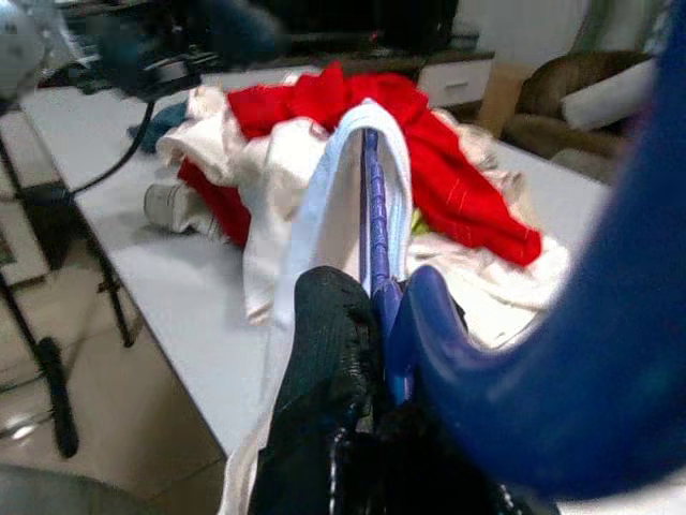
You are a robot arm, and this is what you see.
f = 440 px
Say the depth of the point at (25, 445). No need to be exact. The camera's distance to the point at (25, 445) comes out to 1012 mm.
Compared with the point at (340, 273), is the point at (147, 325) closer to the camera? no
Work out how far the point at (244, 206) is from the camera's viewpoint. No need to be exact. The scene depth at the point at (244, 206) is 429 mm.
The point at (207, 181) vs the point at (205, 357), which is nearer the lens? Looking at the point at (207, 181) and the point at (205, 357), what sits nearer the lens is the point at (205, 357).
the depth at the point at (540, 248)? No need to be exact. The point at (540, 248) is at a depth of 461 mm.
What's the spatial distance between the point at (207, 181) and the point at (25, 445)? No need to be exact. The point at (207, 181) and the point at (25, 445) sit about 976 mm from each other.
